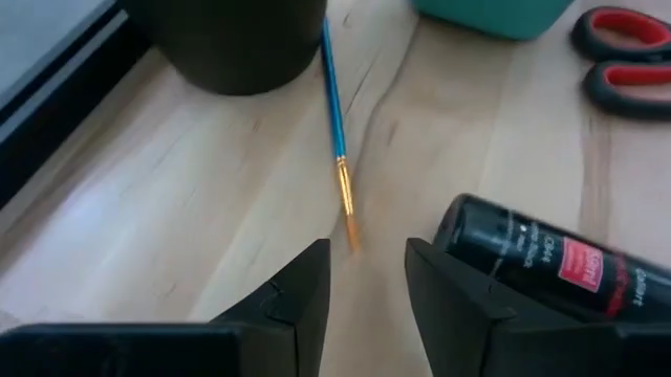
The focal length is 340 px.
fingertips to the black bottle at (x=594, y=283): 68 mm
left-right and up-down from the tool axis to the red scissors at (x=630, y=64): 138 mm right and 58 mm up
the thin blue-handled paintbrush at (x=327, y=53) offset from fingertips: 16 mm left, 63 mm up and 95 mm forward
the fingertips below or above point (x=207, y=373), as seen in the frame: above
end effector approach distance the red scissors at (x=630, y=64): 86 mm
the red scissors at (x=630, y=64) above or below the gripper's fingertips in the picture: above
